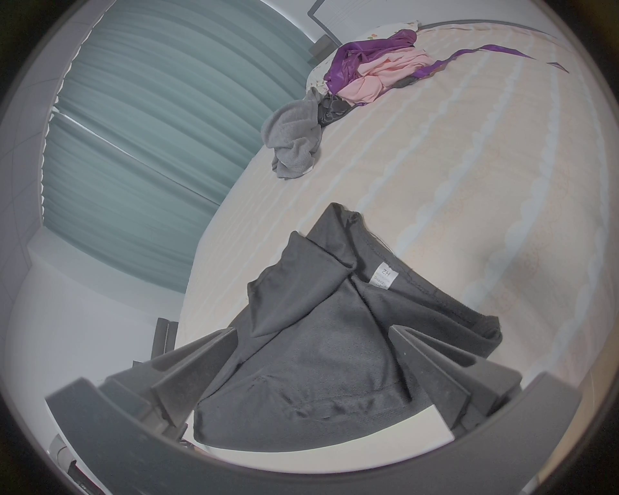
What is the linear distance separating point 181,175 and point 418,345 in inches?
70.44

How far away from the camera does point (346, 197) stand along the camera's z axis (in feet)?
0.725

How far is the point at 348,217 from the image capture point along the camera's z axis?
184mm

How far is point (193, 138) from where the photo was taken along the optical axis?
41.62 inches

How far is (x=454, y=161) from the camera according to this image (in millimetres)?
125

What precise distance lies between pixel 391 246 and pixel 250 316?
0.213 m

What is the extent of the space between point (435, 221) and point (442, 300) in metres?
0.070

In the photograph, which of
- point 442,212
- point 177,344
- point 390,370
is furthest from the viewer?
point 177,344

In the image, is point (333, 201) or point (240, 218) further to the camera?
point (240, 218)

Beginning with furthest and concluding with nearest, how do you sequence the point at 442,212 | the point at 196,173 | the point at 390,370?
the point at 196,173
the point at 442,212
the point at 390,370

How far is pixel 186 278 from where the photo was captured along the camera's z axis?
1.956 meters

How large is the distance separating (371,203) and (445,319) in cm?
14.2

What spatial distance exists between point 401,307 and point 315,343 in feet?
0.278

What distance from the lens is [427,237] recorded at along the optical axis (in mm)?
126

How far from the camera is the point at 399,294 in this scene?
12.4cm

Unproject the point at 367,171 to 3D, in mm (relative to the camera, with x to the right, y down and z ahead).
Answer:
(79, -104, 211)

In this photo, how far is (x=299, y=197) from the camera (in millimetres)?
314

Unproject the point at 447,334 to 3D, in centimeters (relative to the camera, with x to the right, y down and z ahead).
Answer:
(9.0, 5.6, 8.2)

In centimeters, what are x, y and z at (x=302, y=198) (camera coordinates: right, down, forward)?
(-1.3, -9.2, 30.3)

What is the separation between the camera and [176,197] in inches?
51.09

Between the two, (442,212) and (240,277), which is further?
(240,277)

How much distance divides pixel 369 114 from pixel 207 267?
2.553 feet

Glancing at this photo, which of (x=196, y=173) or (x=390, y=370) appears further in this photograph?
(x=196, y=173)
